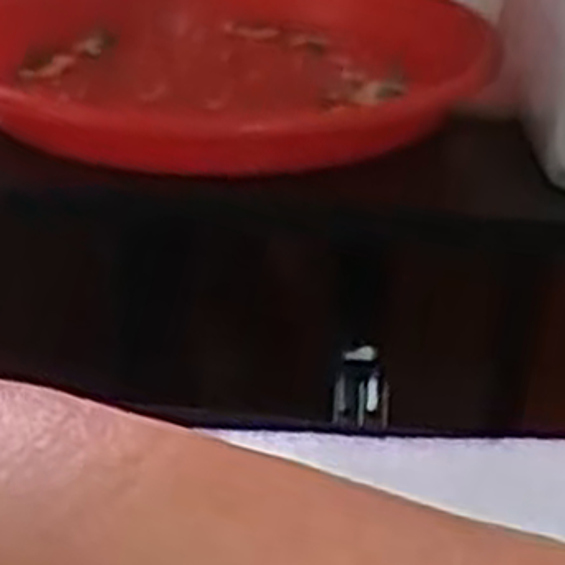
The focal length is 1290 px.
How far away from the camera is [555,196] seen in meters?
0.491

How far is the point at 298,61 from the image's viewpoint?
623mm

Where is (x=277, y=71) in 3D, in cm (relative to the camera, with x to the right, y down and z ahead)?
(-0.3, -10.2, 62.6)

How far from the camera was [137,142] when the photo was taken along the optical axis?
0.481m

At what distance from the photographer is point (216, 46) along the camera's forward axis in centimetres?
63.9

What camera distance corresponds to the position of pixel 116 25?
635 mm

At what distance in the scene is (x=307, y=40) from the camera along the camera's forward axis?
0.625 metres

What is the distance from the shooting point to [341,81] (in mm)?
591

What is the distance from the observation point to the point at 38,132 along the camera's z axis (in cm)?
49.7

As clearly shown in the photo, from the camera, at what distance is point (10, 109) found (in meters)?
0.498
